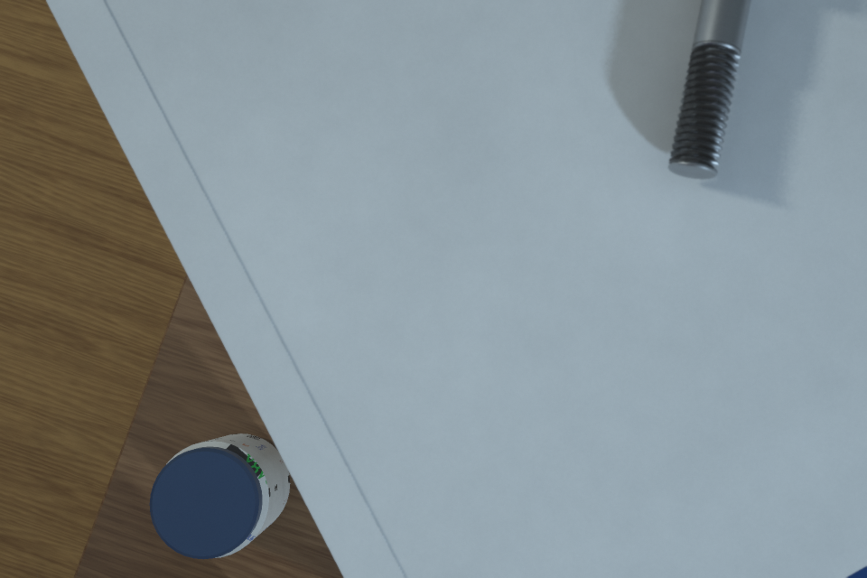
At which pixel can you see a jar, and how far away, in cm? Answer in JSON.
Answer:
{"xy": [219, 495], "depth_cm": 55.7}

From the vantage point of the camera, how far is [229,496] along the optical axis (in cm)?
55.7

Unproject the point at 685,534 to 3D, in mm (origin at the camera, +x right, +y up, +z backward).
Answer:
(61, -59, -228)

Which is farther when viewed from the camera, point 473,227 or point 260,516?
point 260,516

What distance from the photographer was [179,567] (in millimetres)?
662

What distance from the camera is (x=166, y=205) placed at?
0.236m

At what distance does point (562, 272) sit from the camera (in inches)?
9.24

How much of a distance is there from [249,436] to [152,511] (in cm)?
10.6

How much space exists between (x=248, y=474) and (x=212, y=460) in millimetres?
23

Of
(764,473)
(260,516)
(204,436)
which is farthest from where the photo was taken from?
(204,436)

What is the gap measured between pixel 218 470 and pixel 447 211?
1.214 feet

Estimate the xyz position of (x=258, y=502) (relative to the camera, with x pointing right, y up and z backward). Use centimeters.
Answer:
(-10.3, -12.6, -55.9)

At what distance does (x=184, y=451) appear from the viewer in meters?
0.578

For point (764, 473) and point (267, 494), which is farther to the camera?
point (267, 494)

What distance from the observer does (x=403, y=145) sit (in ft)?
0.780

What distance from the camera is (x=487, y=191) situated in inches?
9.32

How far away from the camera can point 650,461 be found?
23.0cm

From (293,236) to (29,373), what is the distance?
1.382 meters
